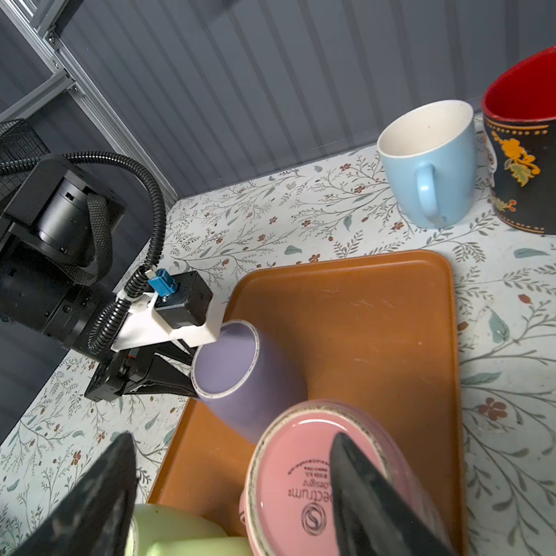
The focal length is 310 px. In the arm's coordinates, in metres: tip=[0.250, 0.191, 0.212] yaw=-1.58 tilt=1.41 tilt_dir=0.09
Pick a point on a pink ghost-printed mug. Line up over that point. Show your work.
Pink ghost-printed mug: pixel (287, 493)
Spot straight below the gripper: (328, 529)
Gap right in the image ≈ -0.018 m
Gap up in the image ≈ 0.017 m
Image right, in the arm's axes = (cos(yaw), sin(yaw)) = (cos(-1.58), sin(-1.58)) = (-0.009, -1.000)
Image up, in the arm's axes = (-sin(yaw), cos(yaw)) = (1.000, -0.009)
Move = gap right × image right + gap up × image up = -0.018 × (-0.009, -1.000) + 0.017 × (1.000, -0.009) = (0.017, 0.018) m
New position = tip + move = (0.250, 0.191) + (0.017, 0.018) = (0.267, 0.209) m
Length of the move = √(0.017² + 0.018²) = 0.025 m
Already lined up (within 0.02 m)? 0.025 ≥ 0.02, so no
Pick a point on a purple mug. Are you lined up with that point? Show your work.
Purple mug: pixel (247, 379)
Spot straight below the gripper: (328, 529)
Gap right in the image ≈ -0.051 m
Gap up in the image ≈ 0.107 m
Image right, in the arm's axes = (cos(yaw), sin(yaw)) = (cos(-1.58), sin(-1.58)) = (-0.009, -1.000)
Image up, in the arm's axes = (-sin(yaw), cos(yaw)) = (1.000, -0.009)
Move = gap right × image right + gap up × image up = -0.051 × (-0.009, -1.000) + 0.107 × (1.000, -0.009) = (0.107, 0.050) m
New position = tip + move = (0.250, 0.191) + (0.107, 0.050) = (0.357, 0.241) m
Length of the move = √(0.107² + 0.050²) = 0.118 m
Lined up (within 0.02 m)? 0.118 ≥ 0.02, so no
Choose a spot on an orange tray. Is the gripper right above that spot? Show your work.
Orange tray: pixel (358, 317)
Spot straight below the gripper: (328, 529)
Gap right in the image ≈ 0.044 m
Gap up in the image ≈ 0.188 m
Image right, in the arm's axes = (cos(yaw), sin(yaw)) = (cos(-1.58), sin(-1.58)) = (-0.009, -1.000)
Image up, in the arm's axes = (-sin(yaw), cos(yaw)) = (1.000, -0.009)
Move = gap right × image right + gap up × image up = 0.044 × (-0.009, -1.000) + 0.188 × (1.000, -0.009) = (0.188, -0.046) m
New position = tip + move = (0.250, 0.191) + (0.188, -0.046) = (0.438, 0.145) m
Length of the move = √(0.188² + (-0.046)²) = 0.194 m
Lined up (within 0.02 m)? 0.194 ≥ 0.02, so no
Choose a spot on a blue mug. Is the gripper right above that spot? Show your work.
Blue mug: pixel (417, 130)
Spot straight below the gripper: (328, 529)
Gap right in the image ≈ 0.180 m
Gap up in the image ≈ 0.314 m
Image right, in the arm's axes = (cos(yaw), sin(yaw)) = (cos(-1.58), sin(-1.58)) = (-0.009, -1.000)
Image up, in the arm's axes = (-sin(yaw), cos(yaw)) = (1.000, -0.009)
Move = gap right × image right + gap up × image up = 0.180 × (-0.009, -1.000) + 0.314 × (1.000, -0.009) = (0.312, -0.183) m
New position = tip + move = (0.250, 0.191) + (0.312, -0.183) = (0.562, 0.008) m
Length of the move = √(0.312² + (-0.183)²) = 0.362 m
Lined up (within 0.02 m)? 0.362 ≥ 0.02, so no
